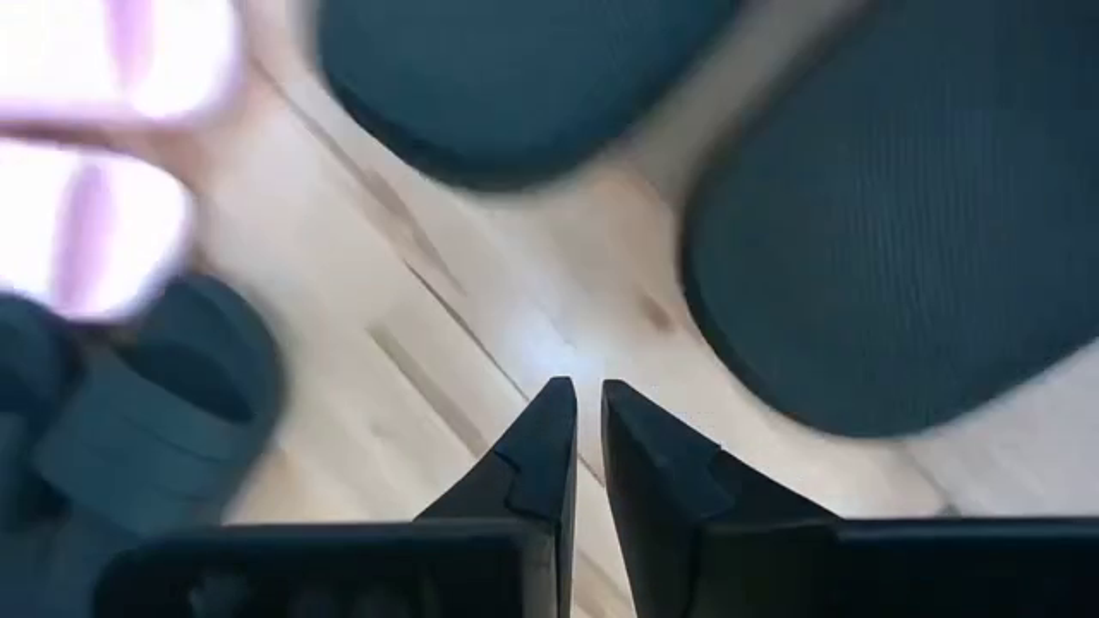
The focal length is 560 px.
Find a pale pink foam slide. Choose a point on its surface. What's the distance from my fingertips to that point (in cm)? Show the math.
Where the fingertips would meet: pixel (601, 404), depth ≈ 10.9 cm
Pale pink foam slide: pixel (97, 212), depth ≈ 31.6 cm
Ahead = object depth − fingertip depth = 31.6 − 10.9 = 20.7 cm
Right of the fingertips ≈ -26.9 cm
Down from the fingertips ≈ -7.5 cm
Distance = √(ahead² + right² + down²) = √(20.7² + (-26.9)² + (-7.5)²) = 34.8 cm
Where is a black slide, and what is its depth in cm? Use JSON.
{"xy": [890, 246], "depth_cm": 26.0}
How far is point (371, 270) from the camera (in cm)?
31.7
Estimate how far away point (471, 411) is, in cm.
31.4
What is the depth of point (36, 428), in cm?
29.0
